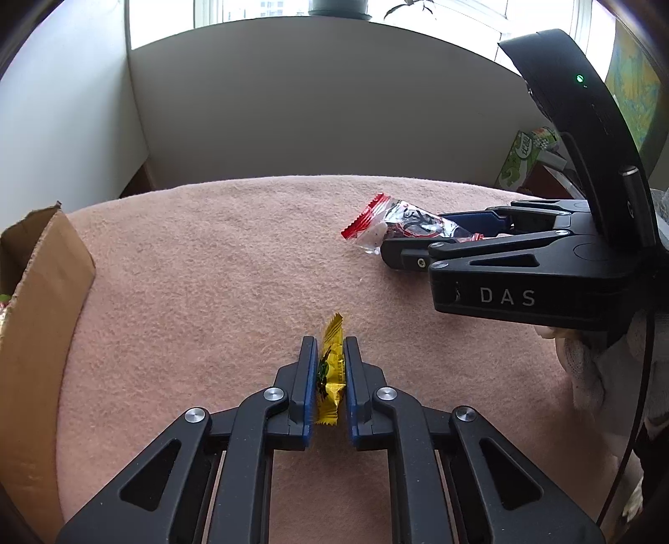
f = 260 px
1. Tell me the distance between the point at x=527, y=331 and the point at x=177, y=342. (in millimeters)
Approximately 223 mm.
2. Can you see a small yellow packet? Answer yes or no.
Yes.
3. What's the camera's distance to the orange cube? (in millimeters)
Not in frame.
